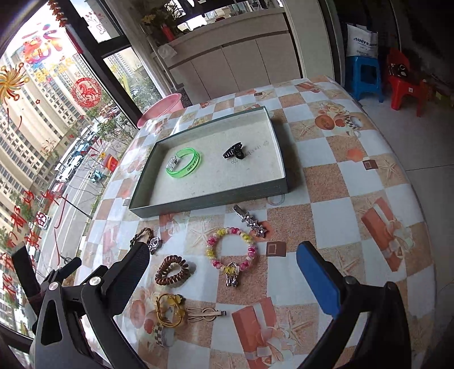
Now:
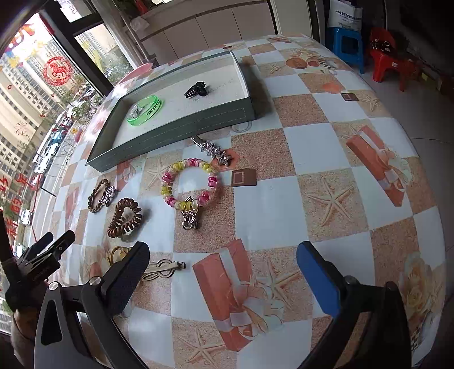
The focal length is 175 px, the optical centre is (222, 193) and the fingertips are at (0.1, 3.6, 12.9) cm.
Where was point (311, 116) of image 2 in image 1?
[335, 190]
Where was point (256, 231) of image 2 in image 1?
[282, 291]
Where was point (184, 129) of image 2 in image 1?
[225, 197]
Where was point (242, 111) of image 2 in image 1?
[278, 188]
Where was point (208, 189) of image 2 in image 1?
[248, 259]
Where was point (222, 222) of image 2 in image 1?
[256, 284]
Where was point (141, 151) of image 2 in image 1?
[184, 209]
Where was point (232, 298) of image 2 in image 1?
[260, 337]
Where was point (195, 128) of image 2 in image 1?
[235, 198]
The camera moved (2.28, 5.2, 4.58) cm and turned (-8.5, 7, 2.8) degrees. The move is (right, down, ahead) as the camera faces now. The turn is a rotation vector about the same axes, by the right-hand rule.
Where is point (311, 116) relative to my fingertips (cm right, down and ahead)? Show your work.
Match in image 1: (335, 190)
Lens distortion: too large to triangulate
Depth ~ 18.1 cm
Right of the camera ~ 11.1 cm
Down from the camera ~ -9.6 cm
Offset = (right, down, depth) - fingertips = (11.1, -9.6, 18.1) - (0.1, 3.6, 12.9) = (11.0, -13.2, 5.2) cm
Between the fingers? no
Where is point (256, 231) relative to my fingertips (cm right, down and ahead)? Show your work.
Match in image 1: (282, 291)
Lens distortion: too large to triangulate
Depth ~ 14.9 cm
Right of the camera = (x - centre x) * depth / focal length = (256 - 222) * 14.9 / 175 = 2.9 cm
Down from the camera = (y - centre y) * depth / focal length = (231 - 193) * 14.9 / 175 = 3.2 cm
Offset = (right, down, depth) - fingertips = (2.9, 3.2, 14.9) - (0.1, 3.6, 12.9) = (2.8, -0.4, 2.0) cm
Between the fingers? no
